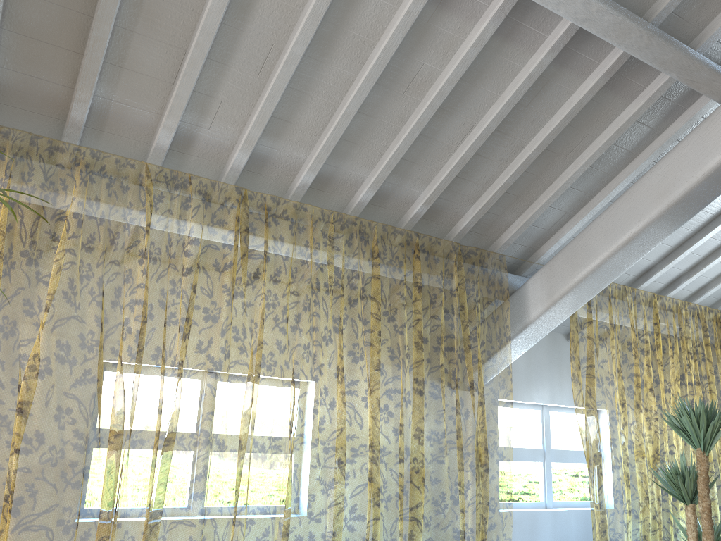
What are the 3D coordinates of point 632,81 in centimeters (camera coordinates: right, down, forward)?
(163, -113, 373)

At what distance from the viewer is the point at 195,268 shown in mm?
9101

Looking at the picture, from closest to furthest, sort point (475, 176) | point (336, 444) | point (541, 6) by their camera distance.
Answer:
point (541, 6) < point (475, 176) < point (336, 444)

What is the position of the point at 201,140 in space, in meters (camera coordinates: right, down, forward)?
(-0.88, -0.72, 3.45)

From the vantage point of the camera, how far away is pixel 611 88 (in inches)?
147

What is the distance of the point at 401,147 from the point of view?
12.1 ft

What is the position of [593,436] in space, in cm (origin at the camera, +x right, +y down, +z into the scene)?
(692, 493, 1856)

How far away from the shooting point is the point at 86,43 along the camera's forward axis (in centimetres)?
285

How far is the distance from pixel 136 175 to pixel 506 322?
19.8ft

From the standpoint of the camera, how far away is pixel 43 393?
26.9 feet

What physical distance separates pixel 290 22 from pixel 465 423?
7.30 meters

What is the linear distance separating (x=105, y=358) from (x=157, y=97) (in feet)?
20.5

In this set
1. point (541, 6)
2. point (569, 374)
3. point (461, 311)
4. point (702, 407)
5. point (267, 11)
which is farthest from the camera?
point (461, 311)

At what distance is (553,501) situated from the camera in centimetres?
579

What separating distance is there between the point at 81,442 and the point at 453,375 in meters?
5.26

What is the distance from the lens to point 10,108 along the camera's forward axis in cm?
307

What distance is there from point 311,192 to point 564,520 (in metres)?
3.85

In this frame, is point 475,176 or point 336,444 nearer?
point 475,176

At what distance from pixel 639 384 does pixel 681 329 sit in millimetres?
2796

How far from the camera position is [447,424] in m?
9.32

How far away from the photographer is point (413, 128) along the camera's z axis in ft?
11.8

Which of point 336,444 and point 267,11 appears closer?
point 267,11
